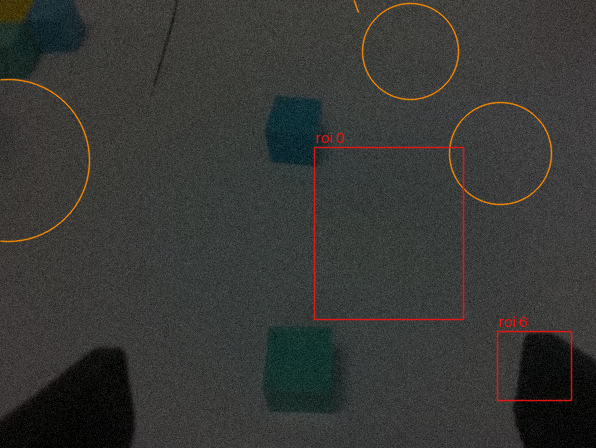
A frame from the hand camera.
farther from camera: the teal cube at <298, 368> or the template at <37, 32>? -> the template
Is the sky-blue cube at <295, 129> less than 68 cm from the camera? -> yep
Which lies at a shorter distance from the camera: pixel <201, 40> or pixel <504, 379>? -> pixel <504, 379>
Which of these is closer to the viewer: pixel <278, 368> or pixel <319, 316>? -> pixel <278, 368>
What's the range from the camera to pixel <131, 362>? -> 35.2 cm
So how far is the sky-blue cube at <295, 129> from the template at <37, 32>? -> 27.7 cm
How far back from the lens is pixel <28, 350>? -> 35.7 cm
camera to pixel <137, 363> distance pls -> 35.2 cm
